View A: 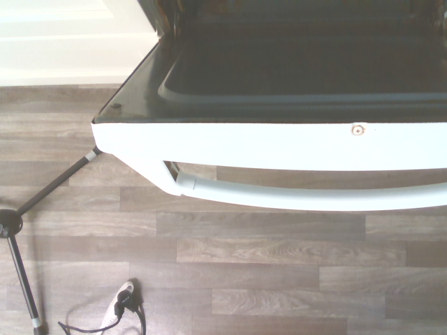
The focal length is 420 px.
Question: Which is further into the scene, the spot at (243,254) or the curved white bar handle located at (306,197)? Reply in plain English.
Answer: Looks like the spot at (243,254).

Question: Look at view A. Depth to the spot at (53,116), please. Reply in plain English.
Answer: The camera is 1.166 m from the spot at (53,116).

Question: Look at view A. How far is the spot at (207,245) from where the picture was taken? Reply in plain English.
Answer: I'd estimate 1.108 m.

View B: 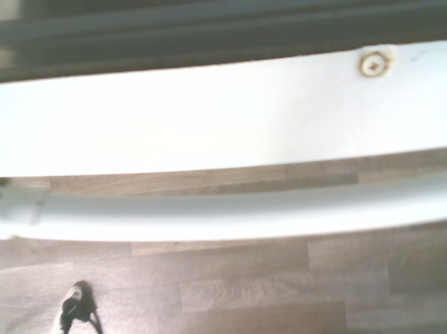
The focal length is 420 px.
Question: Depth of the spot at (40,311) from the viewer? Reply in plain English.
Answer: Roughly 0.927 m from the viewpoint.

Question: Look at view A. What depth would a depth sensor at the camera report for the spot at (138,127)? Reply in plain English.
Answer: 0.363 m, roughly.

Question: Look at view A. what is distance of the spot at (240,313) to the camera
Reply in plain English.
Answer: Looks like 1.094 m.

